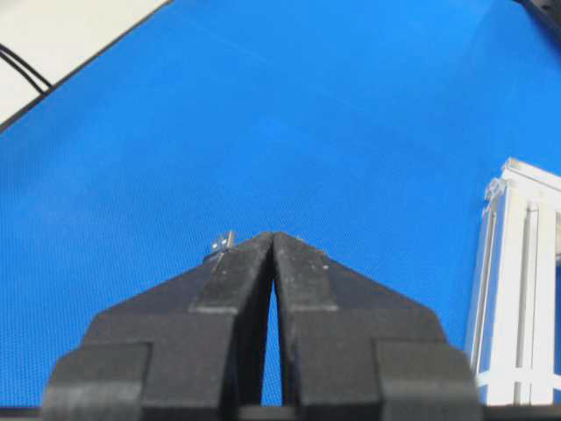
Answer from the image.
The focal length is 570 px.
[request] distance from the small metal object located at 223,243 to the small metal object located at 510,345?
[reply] about 5.3 inches
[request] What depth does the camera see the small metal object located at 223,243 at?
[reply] about 10.7 inches
